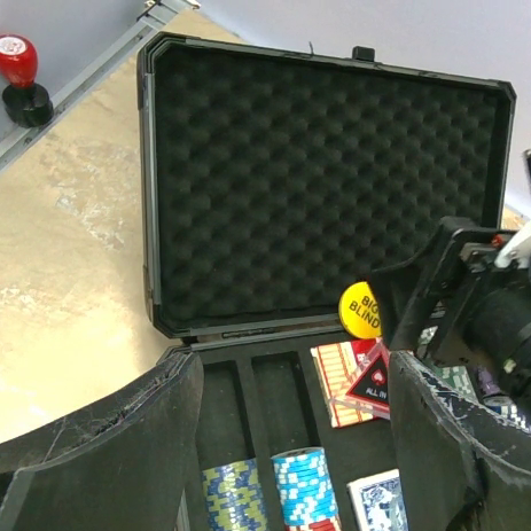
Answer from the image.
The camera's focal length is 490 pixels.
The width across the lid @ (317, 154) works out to 21.1 cm.
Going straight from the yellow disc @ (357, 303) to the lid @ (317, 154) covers 13.2 cm.
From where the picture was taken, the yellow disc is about 43.4 cm away.
